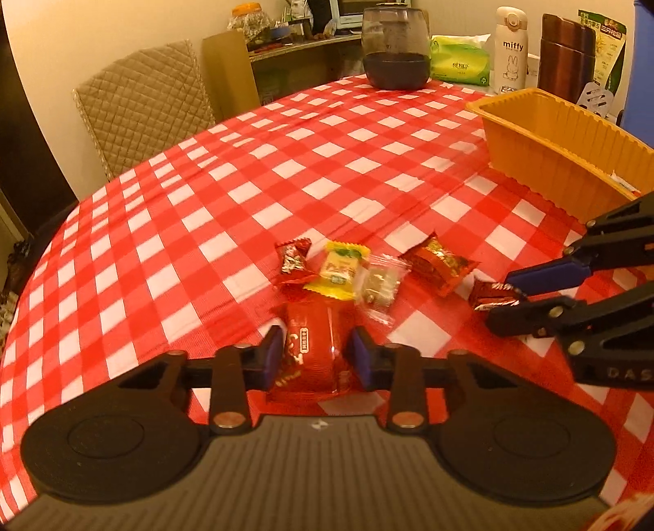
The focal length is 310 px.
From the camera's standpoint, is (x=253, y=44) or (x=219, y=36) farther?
(x=253, y=44)

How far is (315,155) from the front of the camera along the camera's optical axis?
32.8 centimetres

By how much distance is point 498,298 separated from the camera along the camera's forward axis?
0.499ft

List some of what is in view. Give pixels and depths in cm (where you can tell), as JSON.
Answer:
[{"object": "white Miffy bottle", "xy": [511, 49], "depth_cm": 37.0}, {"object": "bin", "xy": [556, 151], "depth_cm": 17.5}, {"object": "green tissue pack", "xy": [460, 61], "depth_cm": 48.3}, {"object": "dark glass jar", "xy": [395, 49]}, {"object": "brown flask", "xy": [566, 53]}, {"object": "yellow candy", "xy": [337, 272], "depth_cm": 19.4}]

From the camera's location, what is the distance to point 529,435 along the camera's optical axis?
0.149 ft

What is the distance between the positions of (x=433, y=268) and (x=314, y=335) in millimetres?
88

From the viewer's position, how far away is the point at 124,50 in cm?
76.7

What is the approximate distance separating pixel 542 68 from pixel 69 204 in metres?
3.156

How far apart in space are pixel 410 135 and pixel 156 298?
0.324 metres

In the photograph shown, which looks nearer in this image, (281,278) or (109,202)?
(281,278)

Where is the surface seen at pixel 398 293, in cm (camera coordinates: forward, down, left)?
(18.9, 2.3, -5.1)

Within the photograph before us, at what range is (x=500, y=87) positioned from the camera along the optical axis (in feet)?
1.447

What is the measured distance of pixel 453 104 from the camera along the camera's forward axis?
40.5cm

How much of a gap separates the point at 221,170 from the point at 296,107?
0.210 metres

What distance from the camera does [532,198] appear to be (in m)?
0.233

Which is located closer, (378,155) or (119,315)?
(119,315)

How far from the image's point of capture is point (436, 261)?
0.179 meters

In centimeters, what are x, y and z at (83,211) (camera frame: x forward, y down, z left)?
(35.5, -6.9, 35.2)
